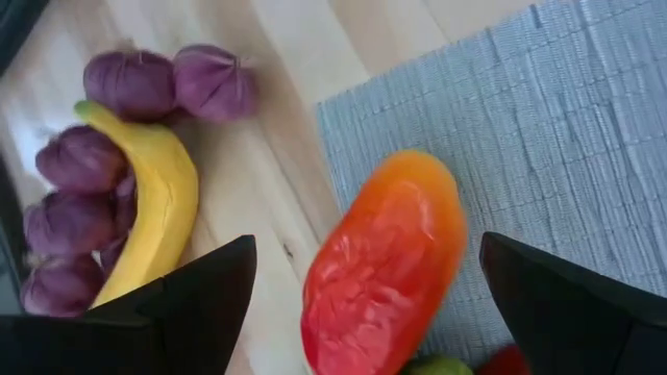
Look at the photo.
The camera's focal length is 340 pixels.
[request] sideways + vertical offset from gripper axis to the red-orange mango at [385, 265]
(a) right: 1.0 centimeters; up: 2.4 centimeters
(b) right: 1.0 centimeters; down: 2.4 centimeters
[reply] (b) right: 1.0 centimeters; down: 2.4 centimeters
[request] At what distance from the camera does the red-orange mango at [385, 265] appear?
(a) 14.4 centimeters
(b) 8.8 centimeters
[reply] (a) 14.4 centimeters
